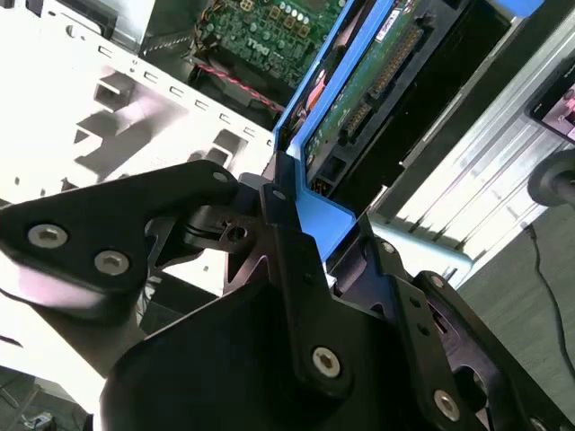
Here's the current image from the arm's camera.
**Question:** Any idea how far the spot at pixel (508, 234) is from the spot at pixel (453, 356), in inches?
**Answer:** Going straight from the spot at pixel (508, 234) to the spot at pixel (453, 356) covers 20.0 inches.

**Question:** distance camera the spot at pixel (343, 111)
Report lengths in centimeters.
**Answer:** The depth of the spot at pixel (343, 111) is 13.4 centimeters.

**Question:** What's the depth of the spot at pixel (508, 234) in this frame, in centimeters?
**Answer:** Along the camera's viewing axis, the spot at pixel (508, 234) is 52.6 centimeters out.

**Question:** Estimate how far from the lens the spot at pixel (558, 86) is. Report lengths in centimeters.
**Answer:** From the viewpoint of this photo, the spot at pixel (558, 86) is 42.1 centimeters away.

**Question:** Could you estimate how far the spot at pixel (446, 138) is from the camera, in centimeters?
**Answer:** In camera coordinates, the spot at pixel (446, 138) has a depth of 28.9 centimeters.

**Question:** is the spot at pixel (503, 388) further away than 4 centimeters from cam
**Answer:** yep

